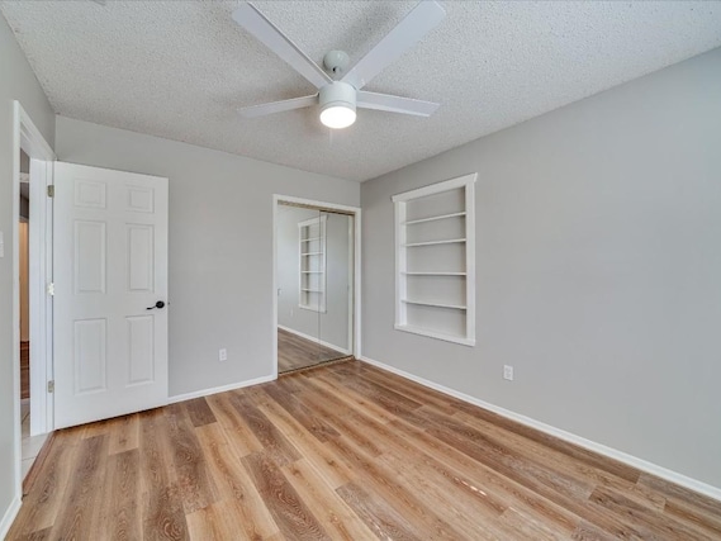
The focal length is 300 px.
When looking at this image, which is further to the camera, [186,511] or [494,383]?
[494,383]

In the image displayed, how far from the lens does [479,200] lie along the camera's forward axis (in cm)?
288

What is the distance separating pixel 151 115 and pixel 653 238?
3.66 m

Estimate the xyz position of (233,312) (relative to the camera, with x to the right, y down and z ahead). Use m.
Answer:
(-1.34, 0.44, 3.16)

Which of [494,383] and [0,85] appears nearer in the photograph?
[0,85]

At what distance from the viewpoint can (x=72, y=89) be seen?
6.53ft

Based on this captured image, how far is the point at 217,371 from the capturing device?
304cm

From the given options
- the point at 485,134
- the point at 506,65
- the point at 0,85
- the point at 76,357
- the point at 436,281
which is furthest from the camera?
the point at 436,281

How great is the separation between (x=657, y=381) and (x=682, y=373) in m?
0.13

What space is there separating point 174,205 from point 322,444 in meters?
2.46

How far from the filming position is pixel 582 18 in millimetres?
1531

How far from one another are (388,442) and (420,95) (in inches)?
97.5

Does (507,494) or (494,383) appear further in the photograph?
(494,383)

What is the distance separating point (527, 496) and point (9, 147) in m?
3.29

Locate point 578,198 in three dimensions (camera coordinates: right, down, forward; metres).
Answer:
(1.58, -0.53, 2.29)

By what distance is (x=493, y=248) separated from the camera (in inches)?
110

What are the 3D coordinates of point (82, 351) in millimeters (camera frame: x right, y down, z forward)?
(-2181, 635, 2300)

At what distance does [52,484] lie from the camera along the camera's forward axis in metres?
1.68

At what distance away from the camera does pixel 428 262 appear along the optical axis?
349 cm

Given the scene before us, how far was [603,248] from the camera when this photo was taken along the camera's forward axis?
2165 millimetres

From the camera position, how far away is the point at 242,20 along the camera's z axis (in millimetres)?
1155

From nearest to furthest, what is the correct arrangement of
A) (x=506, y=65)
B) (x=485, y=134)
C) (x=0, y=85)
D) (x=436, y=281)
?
(x=0, y=85)
(x=506, y=65)
(x=485, y=134)
(x=436, y=281)

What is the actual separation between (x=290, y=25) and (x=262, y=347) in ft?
9.43
